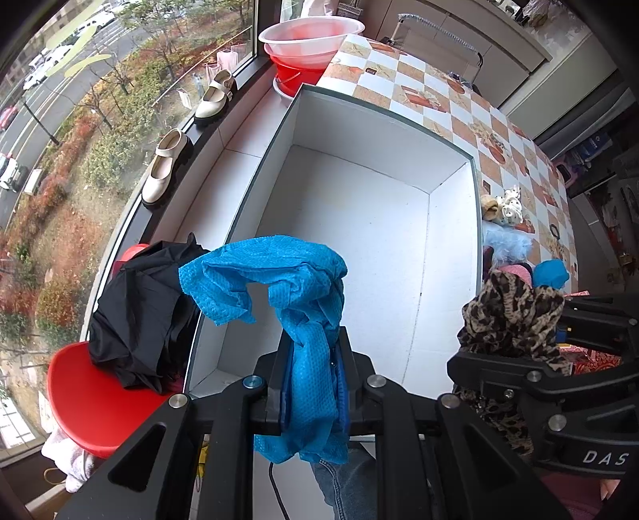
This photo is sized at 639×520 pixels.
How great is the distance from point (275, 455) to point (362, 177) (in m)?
0.294

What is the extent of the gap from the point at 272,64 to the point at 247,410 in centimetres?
129.5

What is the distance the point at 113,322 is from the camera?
0.334 m

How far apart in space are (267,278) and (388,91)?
0.442 m

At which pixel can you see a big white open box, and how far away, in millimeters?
(380, 199), 284 millimeters

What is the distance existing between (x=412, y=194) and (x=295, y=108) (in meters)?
0.185

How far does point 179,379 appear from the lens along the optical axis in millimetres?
387

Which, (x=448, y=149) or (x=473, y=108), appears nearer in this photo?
(x=448, y=149)

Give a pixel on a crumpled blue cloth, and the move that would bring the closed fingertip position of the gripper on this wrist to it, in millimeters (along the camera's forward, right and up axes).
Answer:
(279, 280), offset (-43, -12, 32)

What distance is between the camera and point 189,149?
24.34 inches

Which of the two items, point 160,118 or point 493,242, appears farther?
point 160,118

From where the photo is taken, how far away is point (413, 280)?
27.0cm

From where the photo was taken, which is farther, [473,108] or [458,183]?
[473,108]

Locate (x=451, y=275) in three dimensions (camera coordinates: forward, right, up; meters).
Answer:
(0.218, 0.139, -0.002)

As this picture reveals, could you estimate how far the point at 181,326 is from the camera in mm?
369

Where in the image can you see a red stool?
[92, 404]

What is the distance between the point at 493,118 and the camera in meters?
0.395

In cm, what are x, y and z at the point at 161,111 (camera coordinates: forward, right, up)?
(100.4, -90.0, 95.3)

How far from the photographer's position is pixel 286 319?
3.77 inches

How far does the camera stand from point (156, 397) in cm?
35.3
